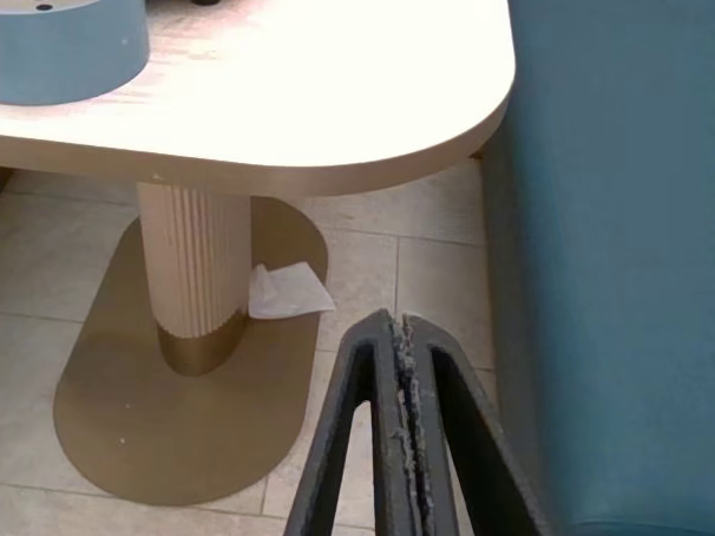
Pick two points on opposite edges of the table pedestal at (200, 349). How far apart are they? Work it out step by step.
Physical size ≈ 38.1 cm
Endpoints: (83, 327), (310, 370)
Size in the image = √((310 − 83)² + (370 − 327)²) = 231 px
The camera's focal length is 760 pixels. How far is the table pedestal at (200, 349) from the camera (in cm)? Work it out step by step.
Depth = focal length × physical size / size in the image = 760 × 38.1 / 231 = 125.4 cm
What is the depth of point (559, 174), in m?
0.895
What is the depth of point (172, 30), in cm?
47.2
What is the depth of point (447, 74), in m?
0.457
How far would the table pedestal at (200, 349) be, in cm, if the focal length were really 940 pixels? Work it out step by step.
Depth = focal length × physical size / size in the image = 940 × 38.1 / 231 = 155.0 cm
